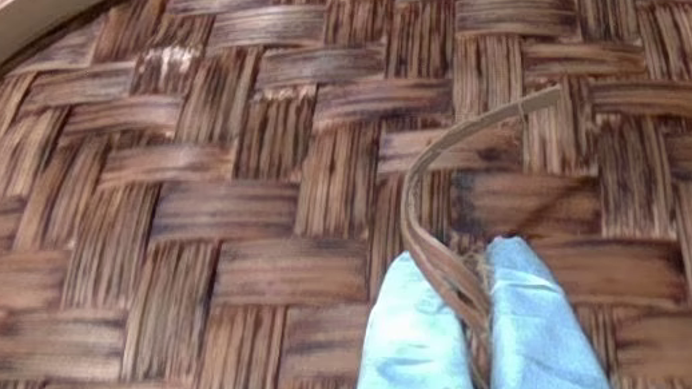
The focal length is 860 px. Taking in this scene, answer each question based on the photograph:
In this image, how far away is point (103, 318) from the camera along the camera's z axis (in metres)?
0.159

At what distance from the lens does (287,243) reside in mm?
164

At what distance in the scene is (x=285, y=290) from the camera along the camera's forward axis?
15.8cm

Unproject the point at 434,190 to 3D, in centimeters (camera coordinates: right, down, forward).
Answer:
(1.7, 0.0, 16.8)

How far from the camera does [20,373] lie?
0.508ft

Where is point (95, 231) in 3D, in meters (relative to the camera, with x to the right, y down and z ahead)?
(-0.049, 0.008, 0.171)

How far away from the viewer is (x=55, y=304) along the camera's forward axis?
0.162m

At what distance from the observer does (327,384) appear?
0.146m

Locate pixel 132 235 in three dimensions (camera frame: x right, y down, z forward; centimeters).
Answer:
(-4.1, 0.8, 16.9)

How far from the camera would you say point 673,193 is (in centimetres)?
16.2

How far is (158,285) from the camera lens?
0.162m

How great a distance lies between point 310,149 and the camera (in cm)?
17.7
